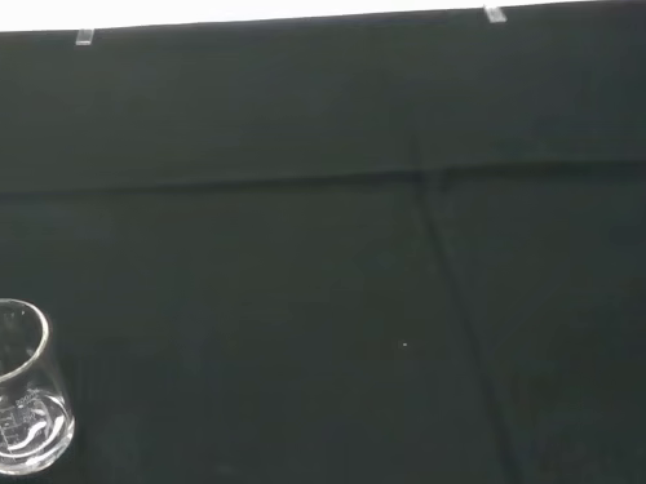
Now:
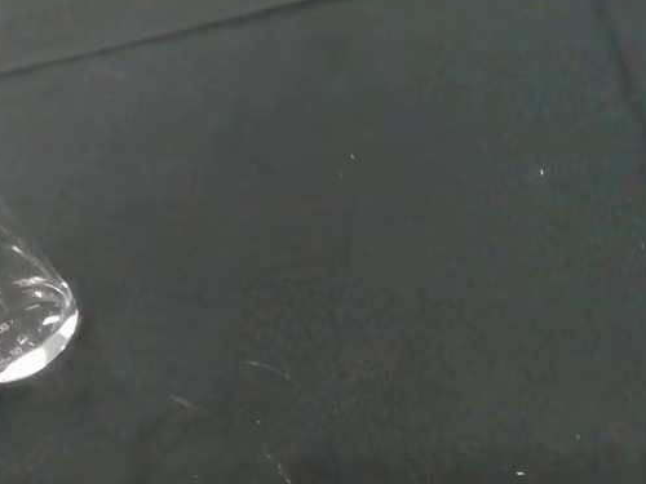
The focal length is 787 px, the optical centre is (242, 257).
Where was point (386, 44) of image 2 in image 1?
[292, 232]
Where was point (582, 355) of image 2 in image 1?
[440, 474]
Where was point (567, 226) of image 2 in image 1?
[425, 387]
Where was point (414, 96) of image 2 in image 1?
[316, 277]
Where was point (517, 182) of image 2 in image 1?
[391, 352]
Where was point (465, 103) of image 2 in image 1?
[352, 289]
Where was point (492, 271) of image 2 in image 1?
[381, 414]
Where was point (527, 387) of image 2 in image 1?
out of view
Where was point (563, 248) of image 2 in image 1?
[424, 402]
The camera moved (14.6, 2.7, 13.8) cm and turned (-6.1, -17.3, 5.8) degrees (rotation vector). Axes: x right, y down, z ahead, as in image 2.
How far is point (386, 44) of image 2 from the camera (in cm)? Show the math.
Same point in image 1: (292, 232)
Lens distortion: small
Without the rotation = (292, 232) rotated by (6.1, 17.3, -5.8) degrees = (537, 124)
Parallax in x = 537 − 386 = 151 px
Pixels from centre = 537 − 242 = 295 px
Depth = (focal length × move right − pixels from centre × move ahead) ÷ parallax = (787 × 14.6 − 295 × 13.8) ÷ 151 = (11490.2 − 4071) ÷ 151 = 7419.2 ÷ 151 = 49.1 cm
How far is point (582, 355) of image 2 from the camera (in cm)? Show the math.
Same point in image 1: (440, 474)
Lens distortion: small
Without the rotation = (440, 474) rotated by (6.1, 17.3, -5.8) degrees = (734, 373)
Parallax in x = 734 − 582 = 152 px
Pixels from centre = 734 − 242 = 492 px
Depth = (focal length × move right − pixels from centre × move ahead) ÷ parallax = (787 × 14.6 − 492 × 13.8) ÷ 152 = (11490.2 − 6789.6) ÷ 152 = 4700.6 ÷ 152 = 30.9 cm
